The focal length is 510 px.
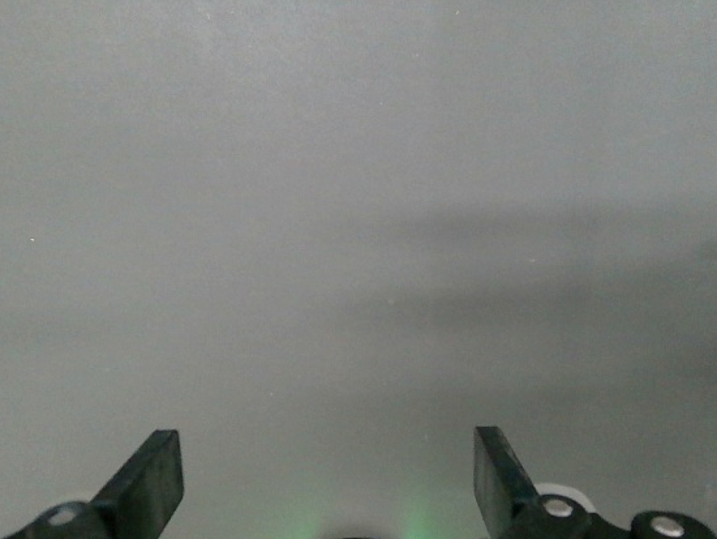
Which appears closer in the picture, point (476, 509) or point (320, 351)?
point (320, 351)

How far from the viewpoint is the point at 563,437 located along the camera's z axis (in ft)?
1.986

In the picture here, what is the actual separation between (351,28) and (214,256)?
10.51 inches

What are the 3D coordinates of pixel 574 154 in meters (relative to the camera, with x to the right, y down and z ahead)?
(0.214, -0.114, 0.499)

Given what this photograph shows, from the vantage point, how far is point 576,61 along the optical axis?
18.56 inches

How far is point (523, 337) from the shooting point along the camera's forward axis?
0.564 m

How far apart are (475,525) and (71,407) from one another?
0.529 m

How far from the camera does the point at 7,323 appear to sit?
57.3 centimetres

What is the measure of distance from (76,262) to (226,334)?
0.178 meters

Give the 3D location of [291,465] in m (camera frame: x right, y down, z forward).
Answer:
(-0.084, 0.244, 0.628)

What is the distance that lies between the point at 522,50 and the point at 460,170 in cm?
12.3

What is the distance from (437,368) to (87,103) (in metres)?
0.459

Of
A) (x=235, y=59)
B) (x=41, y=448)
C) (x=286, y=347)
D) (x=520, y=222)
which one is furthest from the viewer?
(x=41, y=448)

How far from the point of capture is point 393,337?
22.35 inches

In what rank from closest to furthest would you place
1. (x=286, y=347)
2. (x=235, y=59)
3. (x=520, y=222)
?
(x=235, y=59) < (x=520, y=222) < (x=286, y=347)

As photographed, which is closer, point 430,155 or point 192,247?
point 430,155

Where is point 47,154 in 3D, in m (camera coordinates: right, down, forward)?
(-0.315, -0.116, 0.510)

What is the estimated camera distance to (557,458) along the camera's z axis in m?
0.615

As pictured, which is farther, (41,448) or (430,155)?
(41,448)

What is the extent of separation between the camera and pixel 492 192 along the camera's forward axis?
0.513 metres

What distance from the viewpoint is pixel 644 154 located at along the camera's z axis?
1.630ft

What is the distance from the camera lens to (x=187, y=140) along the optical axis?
19.79 inches

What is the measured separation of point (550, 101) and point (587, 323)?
0.243 m
